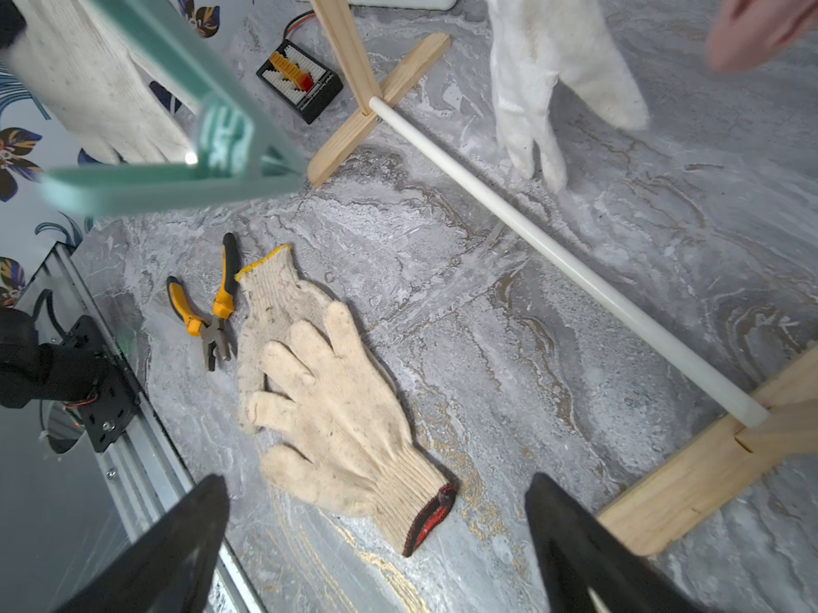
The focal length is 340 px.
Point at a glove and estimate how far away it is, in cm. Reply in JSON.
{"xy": [350, 465], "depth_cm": 29.7}
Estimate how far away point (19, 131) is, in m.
0.520
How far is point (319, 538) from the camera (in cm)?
29.9
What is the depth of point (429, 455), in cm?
28.5
